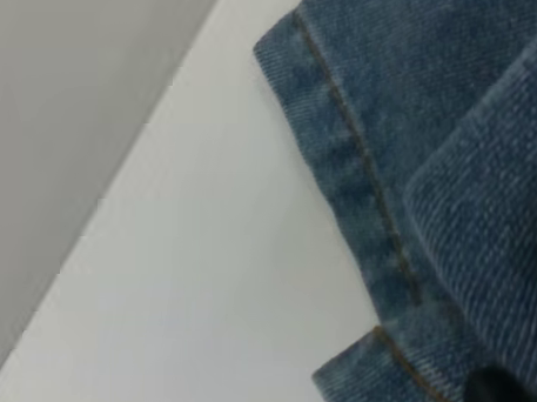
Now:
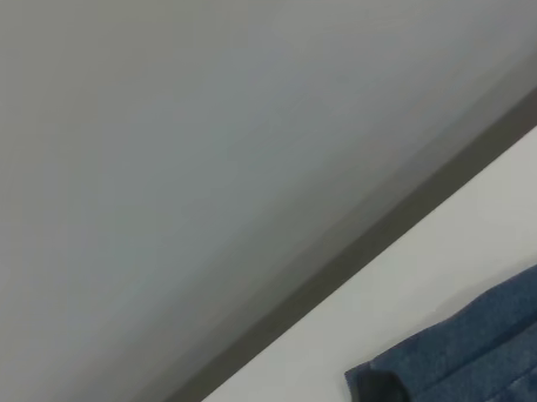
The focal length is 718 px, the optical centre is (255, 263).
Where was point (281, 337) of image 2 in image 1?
[184, 70]
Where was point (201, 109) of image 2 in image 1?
out of view
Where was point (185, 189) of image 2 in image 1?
out of view
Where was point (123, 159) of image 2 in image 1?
out of view
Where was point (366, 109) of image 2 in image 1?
out of view
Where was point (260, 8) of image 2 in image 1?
out of view
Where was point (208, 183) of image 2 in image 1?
out of view
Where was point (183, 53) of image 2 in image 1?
out of view
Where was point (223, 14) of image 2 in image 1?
out of view
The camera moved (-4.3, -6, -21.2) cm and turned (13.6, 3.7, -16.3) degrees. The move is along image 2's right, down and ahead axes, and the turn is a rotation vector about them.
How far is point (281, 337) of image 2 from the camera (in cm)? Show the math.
Match in image 1: (184, 70)
Lens distortion: small
Corrected for the turn = (184, 70) rotated by (-13.6, -3.7, 16.3) degrees = (173, 224)
Disparity in y = 224 − 337 = -113 px
Pixels from centre = 224 − 263 = -39 px
Depth = (focal length × move down − pixels from centre × move ahead) ÷ disparity = (718 × (-6) − (-39) × (-21.2)) ÷ (-113) = (-4308 − 826.8) ÷ (-113) = -5134.8 ÷ (-113) = 45.4 cm
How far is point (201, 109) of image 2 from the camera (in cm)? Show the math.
Match in image 1: out of view, so can't triangulate
Depth ≈ 41.8 cm
